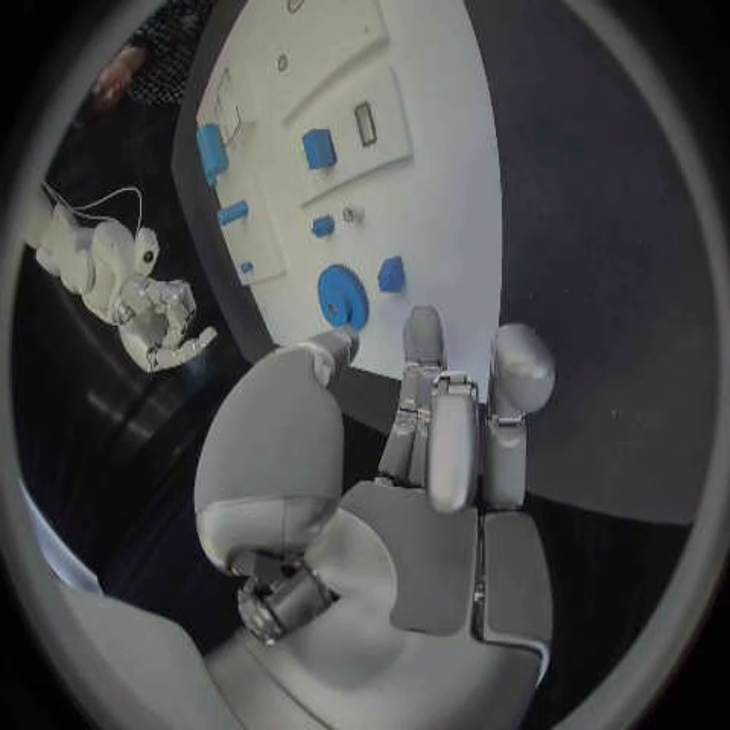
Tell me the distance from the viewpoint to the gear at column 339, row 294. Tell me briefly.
Roughly 19.4cm.
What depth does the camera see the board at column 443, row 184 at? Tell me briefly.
10.5cm.
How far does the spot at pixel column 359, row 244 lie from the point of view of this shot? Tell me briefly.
Around 16.8cm.
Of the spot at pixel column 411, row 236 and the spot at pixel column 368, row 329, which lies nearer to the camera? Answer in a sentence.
The spot at pixel column 411, row 236 is closest.
